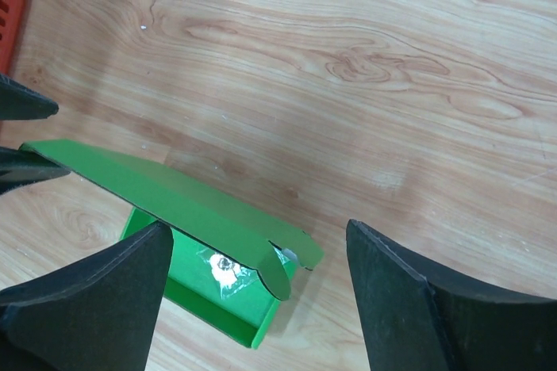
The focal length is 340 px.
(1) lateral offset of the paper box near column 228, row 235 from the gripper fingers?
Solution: Roughly 0.3 inches left for the paper box.
